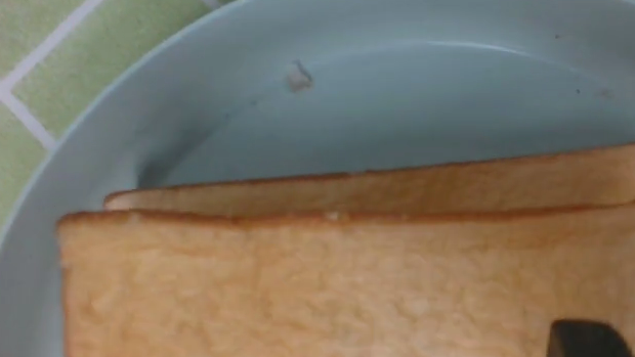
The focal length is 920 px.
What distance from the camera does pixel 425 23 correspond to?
0.211 metres

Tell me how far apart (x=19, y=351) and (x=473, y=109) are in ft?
0.379

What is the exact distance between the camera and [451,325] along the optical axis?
0.545 feet

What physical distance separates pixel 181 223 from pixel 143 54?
67 mm

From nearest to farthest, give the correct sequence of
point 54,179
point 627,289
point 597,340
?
point 597,340
point 627,289
point 54,179

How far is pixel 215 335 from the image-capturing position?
0.174 meters

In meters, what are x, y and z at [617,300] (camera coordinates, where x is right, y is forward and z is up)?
(0.053, 0.161, -0.021)

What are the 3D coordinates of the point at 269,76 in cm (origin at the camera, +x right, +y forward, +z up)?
(-1.1, 21.9, 2.4)

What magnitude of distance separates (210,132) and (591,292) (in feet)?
0.326

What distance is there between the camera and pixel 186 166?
0.725 feet

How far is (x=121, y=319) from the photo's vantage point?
0.582 ft

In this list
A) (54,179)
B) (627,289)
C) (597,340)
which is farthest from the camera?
(54,179)

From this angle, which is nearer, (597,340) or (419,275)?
(597,340)

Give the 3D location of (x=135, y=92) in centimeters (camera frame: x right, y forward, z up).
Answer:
(-4.1, 20.9, 1.9)

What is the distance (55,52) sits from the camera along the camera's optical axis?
0.230 metres

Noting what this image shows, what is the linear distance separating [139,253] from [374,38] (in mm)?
76

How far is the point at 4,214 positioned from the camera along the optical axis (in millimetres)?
229

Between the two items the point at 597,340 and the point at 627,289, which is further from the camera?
the point at 627,289

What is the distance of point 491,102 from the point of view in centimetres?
21.2

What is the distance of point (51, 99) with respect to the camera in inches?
9.04

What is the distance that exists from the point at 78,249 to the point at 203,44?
2.24 inches

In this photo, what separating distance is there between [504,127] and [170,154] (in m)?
0.078

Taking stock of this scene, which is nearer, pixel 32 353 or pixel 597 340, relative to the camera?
pixel 597 340
